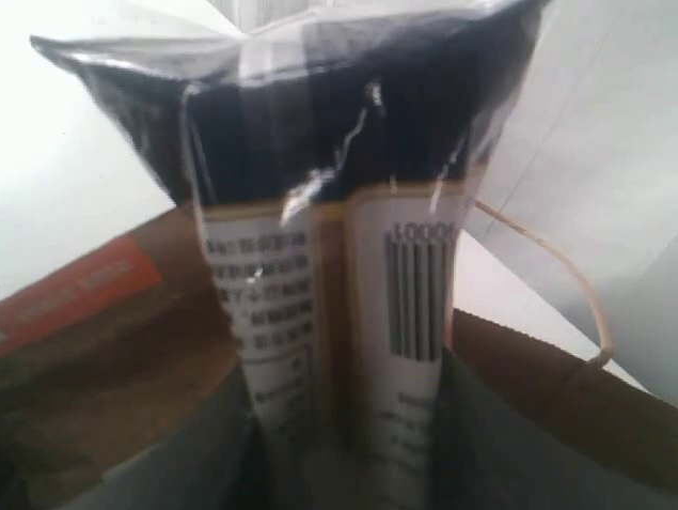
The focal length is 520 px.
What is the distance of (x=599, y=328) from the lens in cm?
59.4

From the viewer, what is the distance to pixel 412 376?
0.295ft

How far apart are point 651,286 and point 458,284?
0.612ft

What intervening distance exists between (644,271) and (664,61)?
0.659 ft

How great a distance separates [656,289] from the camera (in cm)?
52.4

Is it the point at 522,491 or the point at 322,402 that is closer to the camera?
the point at 522,491

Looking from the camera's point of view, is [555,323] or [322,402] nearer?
[322,402]

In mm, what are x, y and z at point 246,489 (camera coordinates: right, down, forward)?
(-11, 28, 65)

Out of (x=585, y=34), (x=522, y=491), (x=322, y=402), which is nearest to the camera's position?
(x=522, y=491)

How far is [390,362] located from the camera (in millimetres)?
90

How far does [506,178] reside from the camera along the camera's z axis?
2.112 ft

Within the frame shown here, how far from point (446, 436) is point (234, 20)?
1.002m

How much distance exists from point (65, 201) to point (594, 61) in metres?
0.524

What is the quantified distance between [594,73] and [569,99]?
0.124 ft

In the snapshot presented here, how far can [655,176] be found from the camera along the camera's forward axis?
0.498 m

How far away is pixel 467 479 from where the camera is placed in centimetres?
6.6

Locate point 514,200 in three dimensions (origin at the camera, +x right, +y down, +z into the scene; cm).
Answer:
(22.0, -6.7, 64.9)

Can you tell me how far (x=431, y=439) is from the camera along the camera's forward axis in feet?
0.254

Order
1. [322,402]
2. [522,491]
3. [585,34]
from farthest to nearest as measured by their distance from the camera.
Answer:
[585,34] → [322,402] → [522,491]

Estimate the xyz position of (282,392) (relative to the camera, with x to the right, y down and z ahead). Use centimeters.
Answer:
(-0.9, 2.2, 8.7)

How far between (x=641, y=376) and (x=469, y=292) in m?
0.220

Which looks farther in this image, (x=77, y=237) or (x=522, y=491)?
(x=77, y=237)

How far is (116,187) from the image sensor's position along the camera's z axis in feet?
1.777
